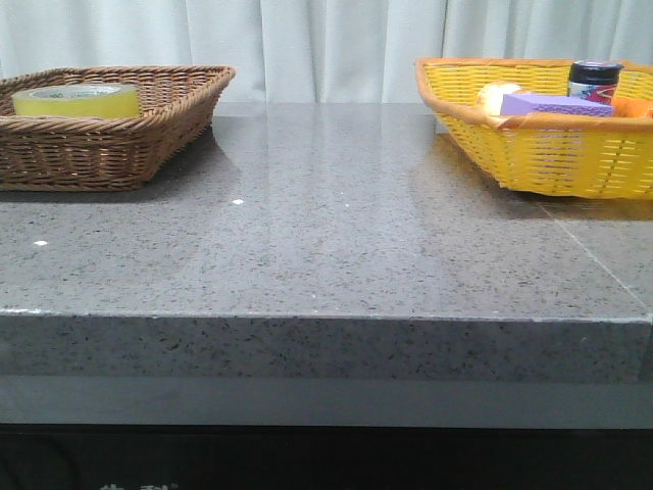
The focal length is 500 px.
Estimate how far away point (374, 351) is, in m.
0.26
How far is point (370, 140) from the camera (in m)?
0.87
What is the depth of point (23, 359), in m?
0.26
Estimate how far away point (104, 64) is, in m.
0.83
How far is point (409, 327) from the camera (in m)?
0.25
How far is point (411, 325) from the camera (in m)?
0.25
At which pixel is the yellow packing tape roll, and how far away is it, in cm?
(71, 100), 52.6 cm
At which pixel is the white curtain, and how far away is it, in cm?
(277, 51), 79.8 cm
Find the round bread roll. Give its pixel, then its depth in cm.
(490, 98), 58.7 cm
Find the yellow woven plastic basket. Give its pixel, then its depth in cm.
(580, 156), 34.1 cm
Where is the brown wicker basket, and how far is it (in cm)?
(38, 153), 38.1 cm
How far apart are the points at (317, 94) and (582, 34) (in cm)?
43.7
